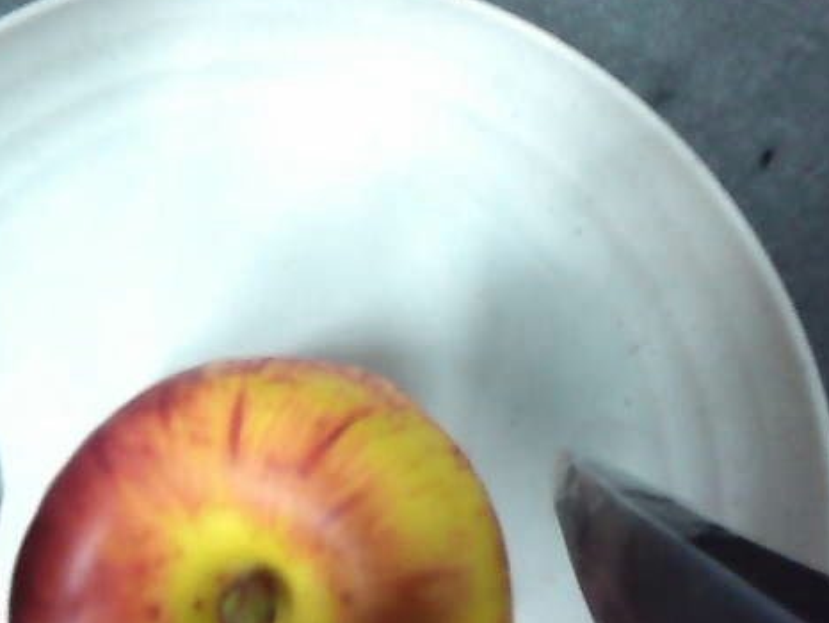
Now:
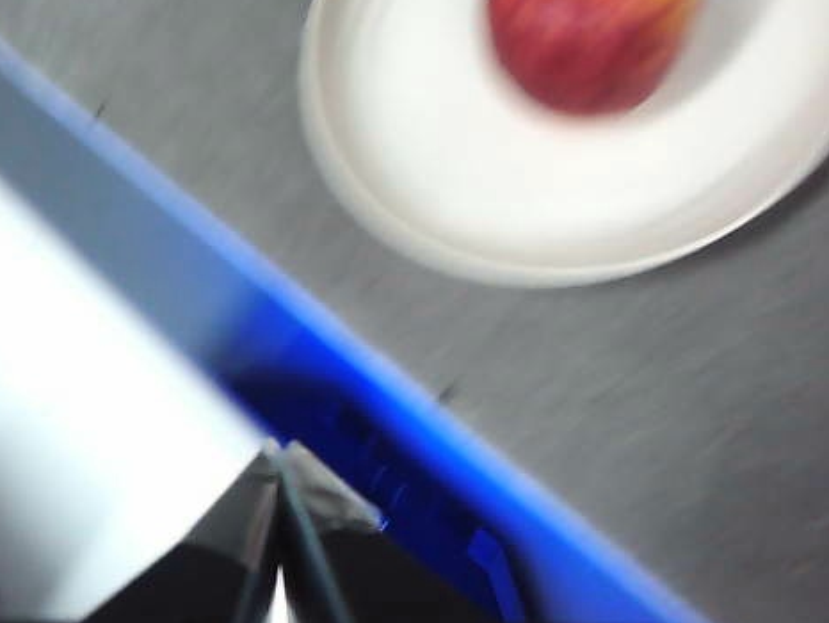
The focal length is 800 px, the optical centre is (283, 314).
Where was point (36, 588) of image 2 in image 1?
out of view
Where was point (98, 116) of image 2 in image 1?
out of view
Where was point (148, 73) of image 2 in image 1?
out of view
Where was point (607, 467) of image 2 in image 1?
out of view
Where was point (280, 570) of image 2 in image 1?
on the gripper
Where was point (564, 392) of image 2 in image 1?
out of view
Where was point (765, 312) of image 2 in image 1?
out of view
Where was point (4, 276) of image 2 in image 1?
out of view
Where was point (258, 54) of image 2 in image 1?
out of view
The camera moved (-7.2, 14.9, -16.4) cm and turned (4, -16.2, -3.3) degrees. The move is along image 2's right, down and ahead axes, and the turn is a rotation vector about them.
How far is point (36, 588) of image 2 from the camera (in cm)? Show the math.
Match in image 1: out of view, so can't triangulate
Depth ≈ 34.1 cm
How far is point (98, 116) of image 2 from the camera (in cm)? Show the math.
Match in image 1: out of view, so can't triangulate
Depth ≈ 39.1 cm
